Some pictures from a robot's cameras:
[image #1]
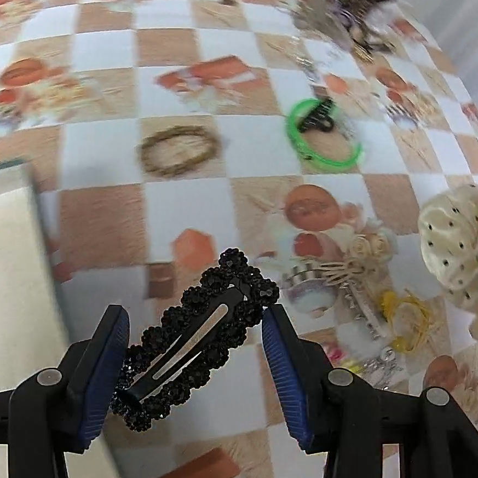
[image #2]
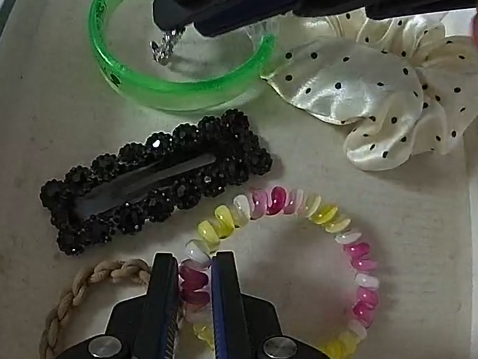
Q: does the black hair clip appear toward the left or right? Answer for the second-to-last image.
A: Left
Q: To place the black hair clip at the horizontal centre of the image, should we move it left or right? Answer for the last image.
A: Right
